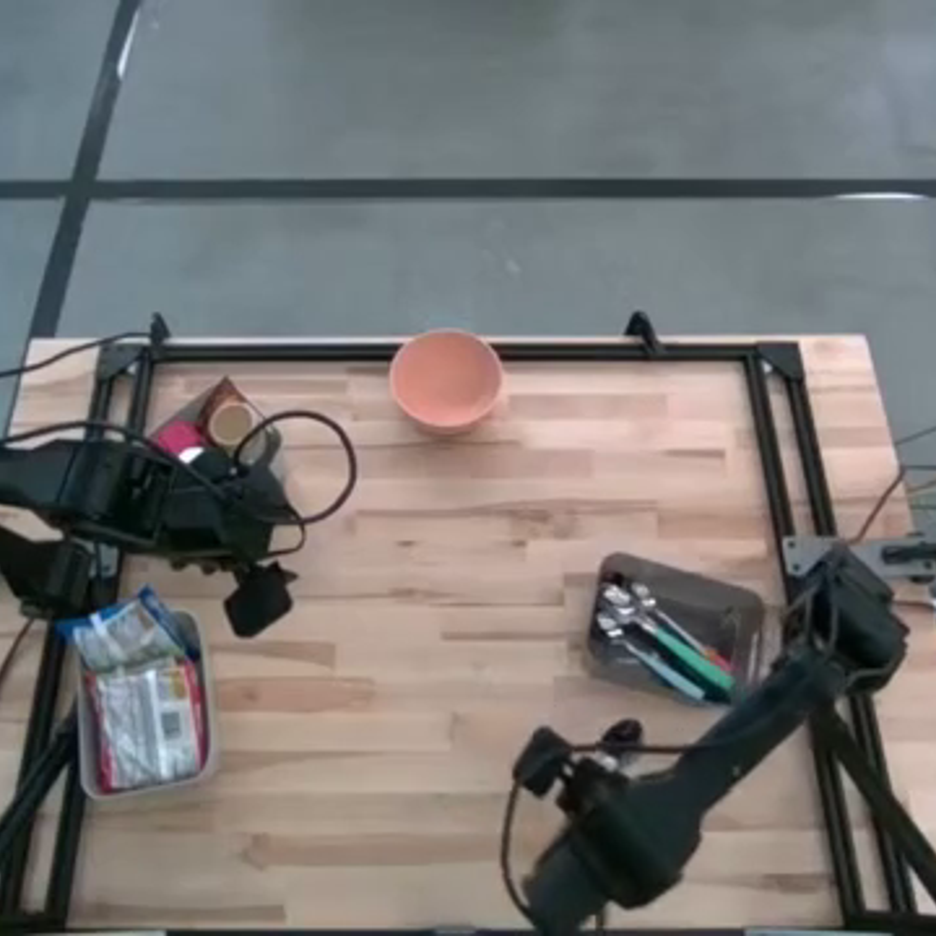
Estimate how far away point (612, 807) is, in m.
0.63
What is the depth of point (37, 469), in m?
0.64
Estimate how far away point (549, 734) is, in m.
0.81
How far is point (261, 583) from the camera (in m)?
0.76
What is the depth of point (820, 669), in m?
0.62
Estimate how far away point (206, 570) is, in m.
0.78
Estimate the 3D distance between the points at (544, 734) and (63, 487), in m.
0.49
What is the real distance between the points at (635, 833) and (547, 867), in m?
0.11
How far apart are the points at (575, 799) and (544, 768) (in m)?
0.05
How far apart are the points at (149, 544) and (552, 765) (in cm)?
43.4
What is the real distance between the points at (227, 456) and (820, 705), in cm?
57.0
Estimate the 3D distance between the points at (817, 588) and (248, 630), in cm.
49.2
